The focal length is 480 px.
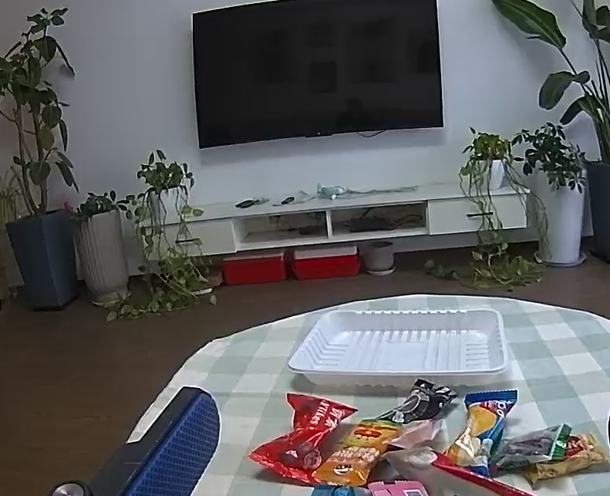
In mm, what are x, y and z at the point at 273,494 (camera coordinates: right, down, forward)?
(-40, 228, 406)

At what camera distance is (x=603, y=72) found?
226.5cm

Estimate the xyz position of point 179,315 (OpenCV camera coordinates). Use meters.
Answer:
(-0.644, 0.332, 2.337)

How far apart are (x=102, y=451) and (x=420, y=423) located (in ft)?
4.118

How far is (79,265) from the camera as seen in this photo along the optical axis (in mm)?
2792

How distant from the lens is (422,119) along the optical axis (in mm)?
2558

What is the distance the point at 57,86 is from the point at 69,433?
223.1cm

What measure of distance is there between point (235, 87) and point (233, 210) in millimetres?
695

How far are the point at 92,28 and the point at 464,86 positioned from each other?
2.348m

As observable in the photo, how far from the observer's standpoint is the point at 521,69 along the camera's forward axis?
2.473 meters

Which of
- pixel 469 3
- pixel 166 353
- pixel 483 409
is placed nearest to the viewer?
pixel 483 409

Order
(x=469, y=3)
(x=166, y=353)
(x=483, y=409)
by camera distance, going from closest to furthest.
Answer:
(x=483, y=409) → (x=166, y=353) → (x=469, y=3)

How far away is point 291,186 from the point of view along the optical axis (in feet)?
8.926

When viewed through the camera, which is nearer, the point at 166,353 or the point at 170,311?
the point at 166,353

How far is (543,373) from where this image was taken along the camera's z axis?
0.538 m

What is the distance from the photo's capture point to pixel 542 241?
8.196 feet

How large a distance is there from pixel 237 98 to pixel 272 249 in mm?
871

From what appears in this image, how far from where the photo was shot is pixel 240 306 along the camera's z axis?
7.884ft

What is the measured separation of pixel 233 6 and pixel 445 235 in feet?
5.939

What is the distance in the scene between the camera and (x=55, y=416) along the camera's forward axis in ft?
4.920

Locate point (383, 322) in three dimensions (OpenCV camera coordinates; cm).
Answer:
(12.2, 11.8, 73.8)

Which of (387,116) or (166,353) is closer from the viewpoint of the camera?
(166,353)

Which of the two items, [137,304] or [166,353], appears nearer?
[166,353]
